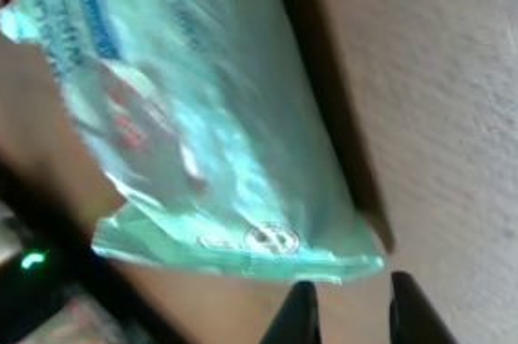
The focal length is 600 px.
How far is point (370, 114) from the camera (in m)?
0.143
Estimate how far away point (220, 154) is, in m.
0.138
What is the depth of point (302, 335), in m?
0.073
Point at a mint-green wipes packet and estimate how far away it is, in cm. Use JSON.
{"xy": [149, 10], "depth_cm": 12.2}
